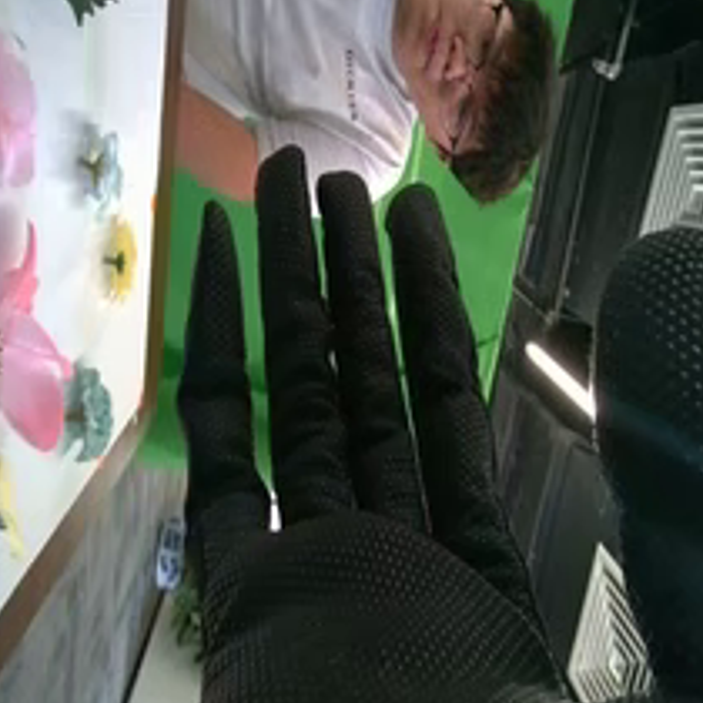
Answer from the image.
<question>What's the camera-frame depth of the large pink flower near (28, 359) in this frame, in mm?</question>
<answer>221</answer>
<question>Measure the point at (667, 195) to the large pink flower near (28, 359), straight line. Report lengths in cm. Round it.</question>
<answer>236</answer>
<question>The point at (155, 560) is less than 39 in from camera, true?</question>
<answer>no</answer>
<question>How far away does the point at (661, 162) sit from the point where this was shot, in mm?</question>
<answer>1830</answer>
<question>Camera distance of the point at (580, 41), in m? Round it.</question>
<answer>2.43</answer>
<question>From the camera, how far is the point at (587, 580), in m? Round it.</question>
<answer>1.98</answer>
